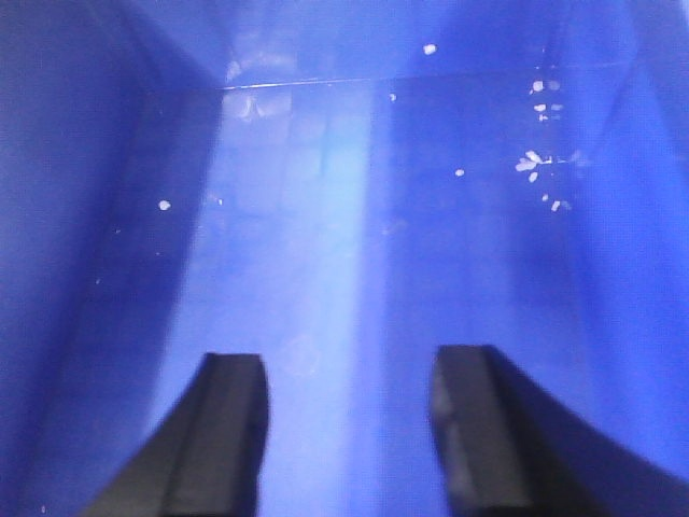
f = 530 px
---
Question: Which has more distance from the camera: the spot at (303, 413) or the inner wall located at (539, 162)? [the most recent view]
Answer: the inner wall located at (539, 162)

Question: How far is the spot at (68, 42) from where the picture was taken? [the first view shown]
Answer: 34.7 centimetres

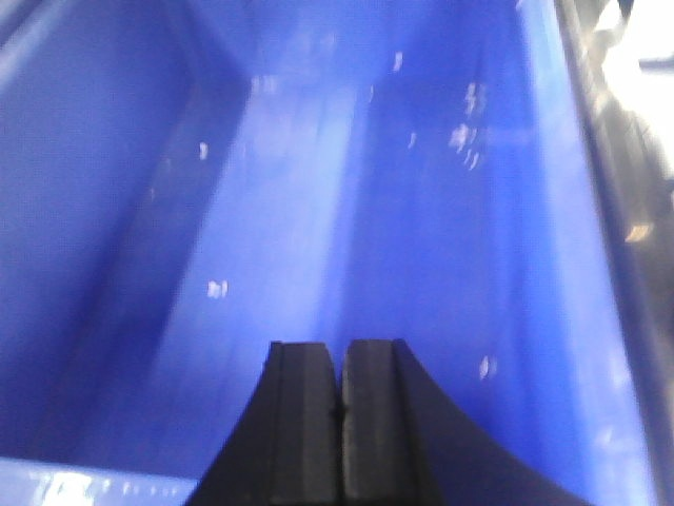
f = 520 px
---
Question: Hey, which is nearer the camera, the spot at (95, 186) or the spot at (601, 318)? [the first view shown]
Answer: the spot at (601, 318)

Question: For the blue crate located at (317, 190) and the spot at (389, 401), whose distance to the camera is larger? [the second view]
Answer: the blue crate located at (317, 190)

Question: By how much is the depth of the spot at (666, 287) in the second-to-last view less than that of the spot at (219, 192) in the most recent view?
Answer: 27.6 centimetres

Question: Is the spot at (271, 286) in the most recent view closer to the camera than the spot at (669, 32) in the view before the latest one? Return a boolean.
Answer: false

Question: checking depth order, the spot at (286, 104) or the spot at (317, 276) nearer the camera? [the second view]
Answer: the spot at (317, 276)

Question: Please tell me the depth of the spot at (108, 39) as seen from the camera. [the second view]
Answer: 43.7 centimetres

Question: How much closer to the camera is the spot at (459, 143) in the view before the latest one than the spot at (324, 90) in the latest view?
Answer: 19.3 centimetres

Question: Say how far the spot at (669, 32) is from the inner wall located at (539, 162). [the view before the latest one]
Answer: 15.4 centimetres

